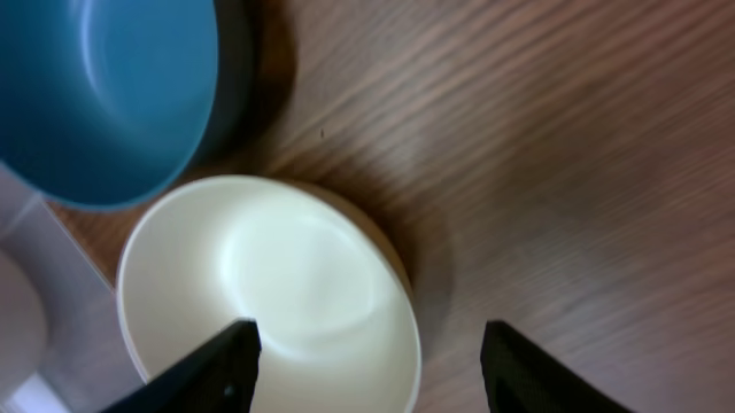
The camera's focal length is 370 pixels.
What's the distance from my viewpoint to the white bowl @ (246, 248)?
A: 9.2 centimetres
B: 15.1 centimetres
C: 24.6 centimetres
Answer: C
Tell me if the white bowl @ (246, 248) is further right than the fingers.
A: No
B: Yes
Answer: A
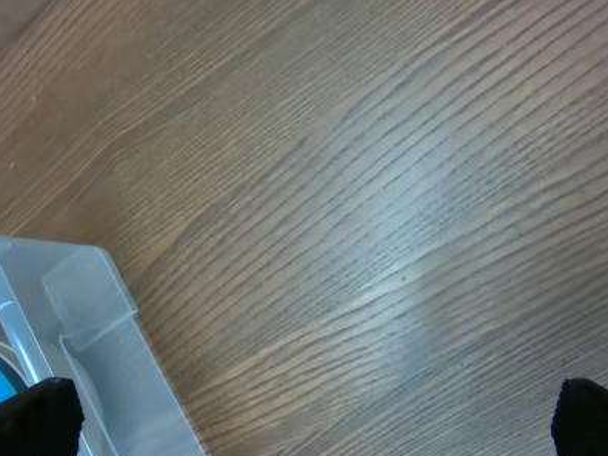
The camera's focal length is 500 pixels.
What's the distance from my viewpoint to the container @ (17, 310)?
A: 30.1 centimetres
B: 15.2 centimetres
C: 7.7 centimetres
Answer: A
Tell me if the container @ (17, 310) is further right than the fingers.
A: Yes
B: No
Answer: B
